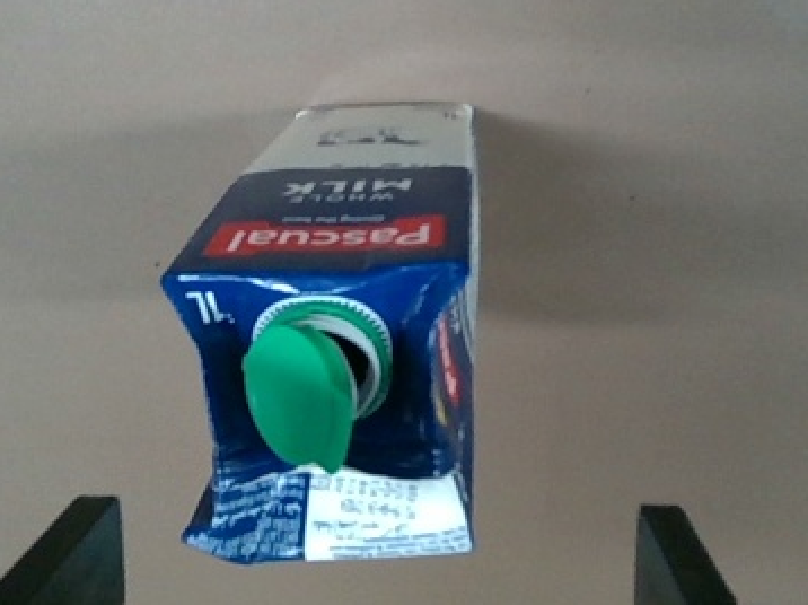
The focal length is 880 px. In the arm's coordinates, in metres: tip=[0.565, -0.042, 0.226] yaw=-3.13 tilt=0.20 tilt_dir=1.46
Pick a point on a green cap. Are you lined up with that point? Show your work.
Green cap: at (305, 391)
Spot straight below the gripper: (391, 466)
Gap right in the image ≈ -0.017 m
Gap up in the image ≈ 0.023 m
Image right, in the arm's axes = (cos(yaw), sin(yaw)) = (cos(-3.13), sin(-3.13)) = (-1.000, -0.012)
Image up, in the arm's axes = (-sin(yaw), cos(yaw)) = (0.012, -1.000)
Move = gap right * image right + gap up * image up = -0.017 * (-1.000, -0.012) + 0.023 * (0.012, -1.000) = (0.017, -0.023) m
Goal = tip + move = (0.565, -0.042) + (0.017, -0.023) = (0.582, -0.065) m
Distance to move = sqrt(0.017^2 + (-0.023)^2) = 0.029 m
Lined up (within 0.02 m)? 0.029 >= 0.02, so no
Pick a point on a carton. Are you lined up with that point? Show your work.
Carton: at (321, 290)
Spot straight below the gripper: (391, 466)
Gap right in the image ≈ -0.015 m
Gap up in the image ≈ 0.038 m
Image right, in the arm's axes = (cos(yaw), sin(yaw)) = (cos(-3.13), sin(-3.13)) = (-1.000, -0.012)
Image up, in the arm's axes = (-sin(yaw), cos(yaw)) = (0.012, -1.000)
Move = gap right * image right + gap up * image up = -0.015 * (-1.000, -0.012) + 0.038 * (0.012, -1.000) = (0.015, -0.038) m
Goal = tip + move = (0.565, -0.042) + (0.015, -0.038) = (0.580, -0.080) m
Distance to move = sqrt(0.015^2 + (-0.038)^2) = 0.041 m
Lined up (within 0.02 m)? 0.041 >= 0.02, so no
